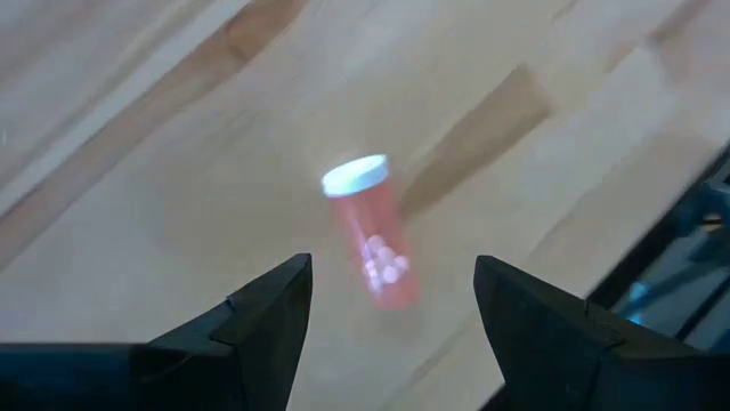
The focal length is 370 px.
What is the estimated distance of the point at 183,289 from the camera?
0.16m

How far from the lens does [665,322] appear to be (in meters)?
0.23

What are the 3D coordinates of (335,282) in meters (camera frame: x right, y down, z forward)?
(-0.015, 0.035, 0.175)

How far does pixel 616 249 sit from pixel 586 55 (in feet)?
0.39

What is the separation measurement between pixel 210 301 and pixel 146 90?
3.50 inches

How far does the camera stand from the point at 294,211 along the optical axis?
0.16 metres

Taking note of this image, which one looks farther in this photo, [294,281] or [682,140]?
[682,140]

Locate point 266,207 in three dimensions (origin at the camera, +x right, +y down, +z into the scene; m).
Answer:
(-0.044, -0.001, 0.159)

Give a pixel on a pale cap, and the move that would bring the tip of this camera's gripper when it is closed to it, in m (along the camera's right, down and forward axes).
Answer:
[355,176], offset (-0.016, -0.034, 0.059)

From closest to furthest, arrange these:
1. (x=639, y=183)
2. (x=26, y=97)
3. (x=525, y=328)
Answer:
(x=525, y=328) < (x=26, y=97) < (x=639, y=183)

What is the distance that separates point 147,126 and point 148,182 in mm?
22

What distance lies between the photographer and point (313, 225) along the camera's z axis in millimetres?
167

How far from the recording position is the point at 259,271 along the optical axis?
0.537 feet

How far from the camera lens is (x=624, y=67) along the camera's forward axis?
0.20 m

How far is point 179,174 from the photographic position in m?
0.15

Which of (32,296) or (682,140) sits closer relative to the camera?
(32,296)

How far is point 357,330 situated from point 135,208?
0.11 metres

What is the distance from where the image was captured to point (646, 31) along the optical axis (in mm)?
202
